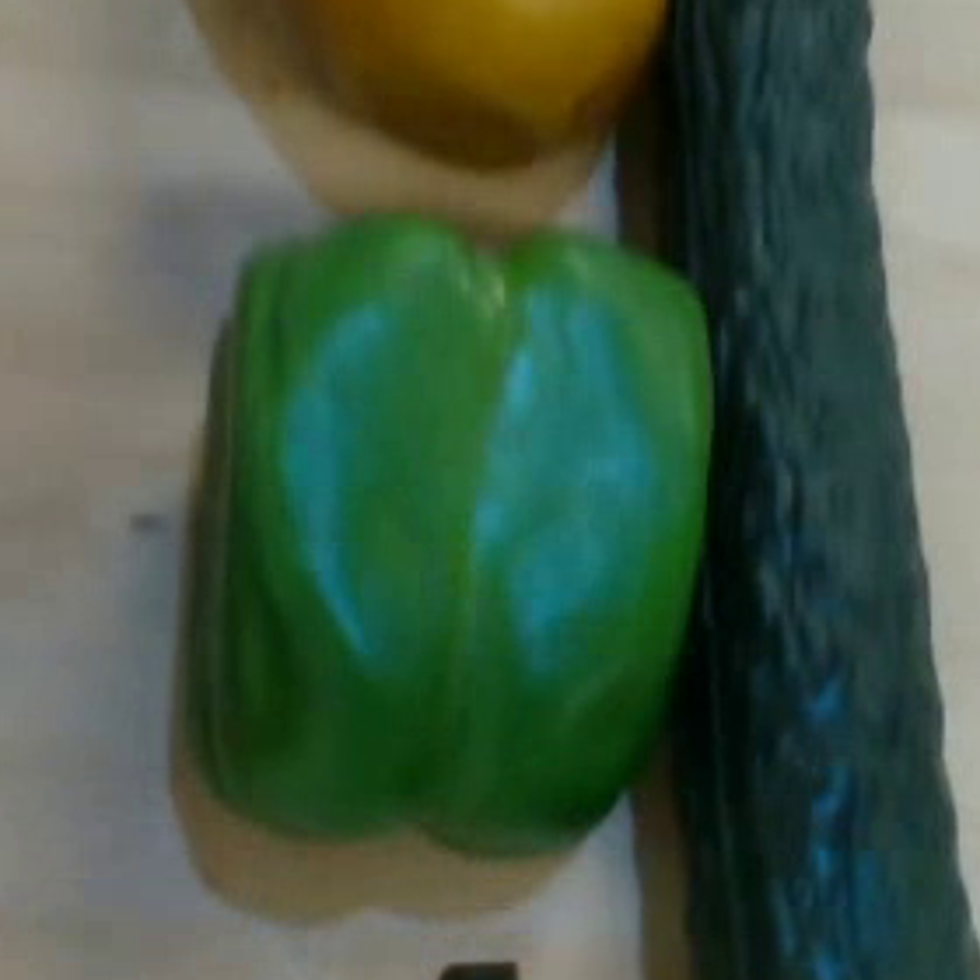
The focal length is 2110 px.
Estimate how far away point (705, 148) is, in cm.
31.1
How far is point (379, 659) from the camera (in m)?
0.256
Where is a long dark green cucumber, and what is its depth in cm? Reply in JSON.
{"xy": [834, 936], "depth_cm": 26.9}
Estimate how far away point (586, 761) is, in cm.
27.2
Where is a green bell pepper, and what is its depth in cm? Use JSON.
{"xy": [460, 435], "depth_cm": 26.1}
